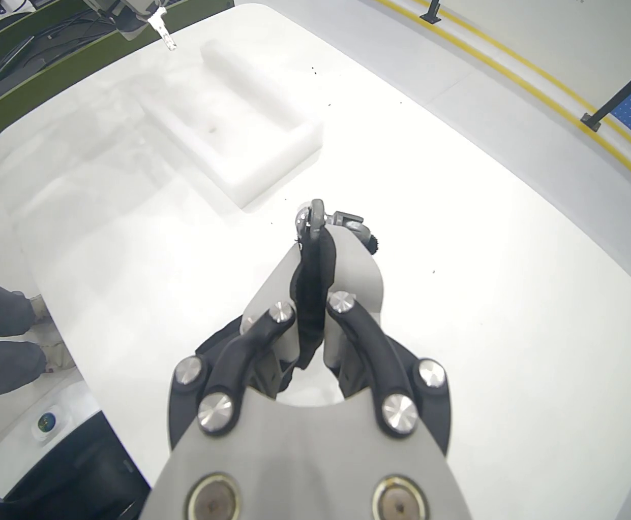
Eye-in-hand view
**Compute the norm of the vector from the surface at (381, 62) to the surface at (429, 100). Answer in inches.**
~18.6 inches

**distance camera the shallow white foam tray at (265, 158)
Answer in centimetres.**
~28.8 centimetres

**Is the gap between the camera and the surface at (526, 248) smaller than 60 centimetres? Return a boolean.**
True

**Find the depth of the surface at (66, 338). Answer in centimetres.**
~25.8 centimetres

